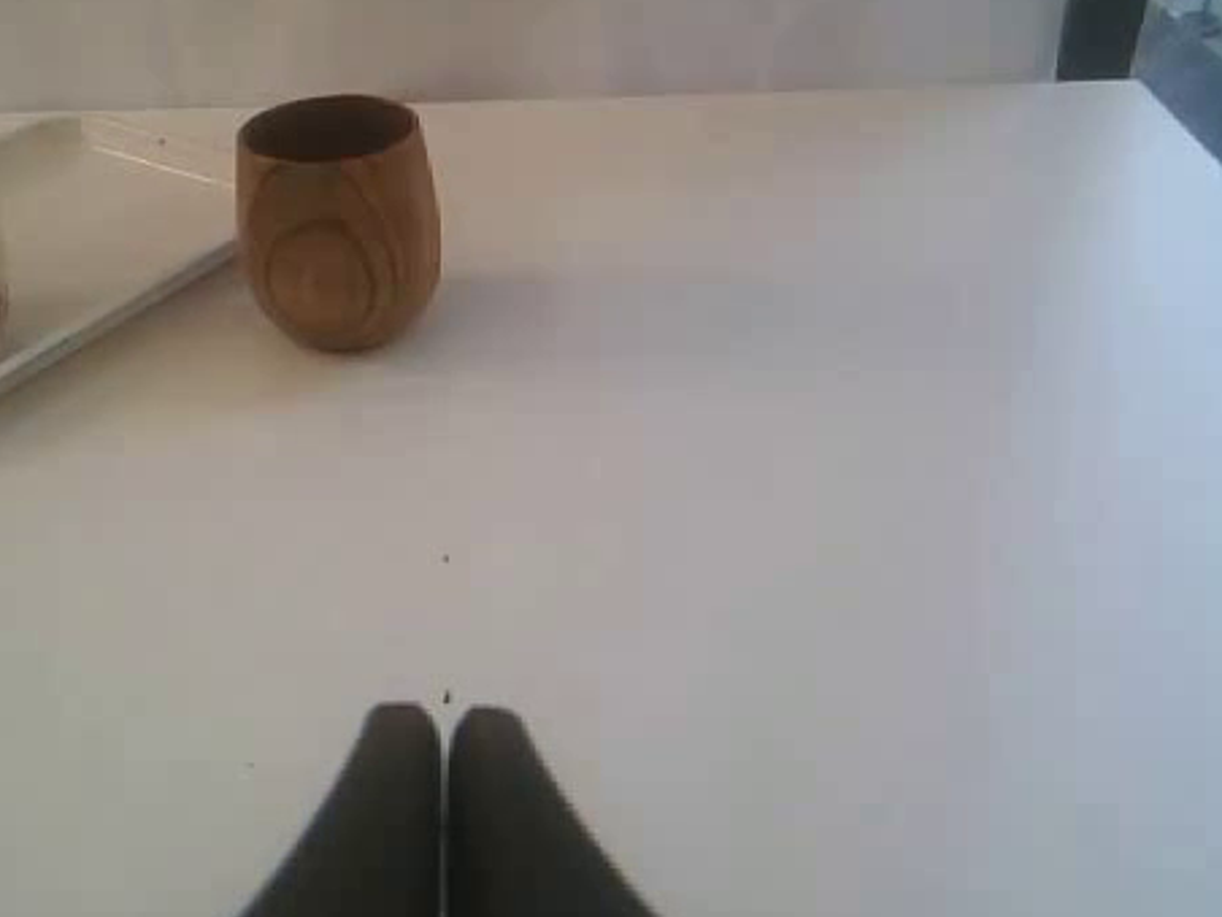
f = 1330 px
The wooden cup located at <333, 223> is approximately 7.1 cm in width.
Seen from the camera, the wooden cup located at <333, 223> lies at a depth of 44.3 cm.
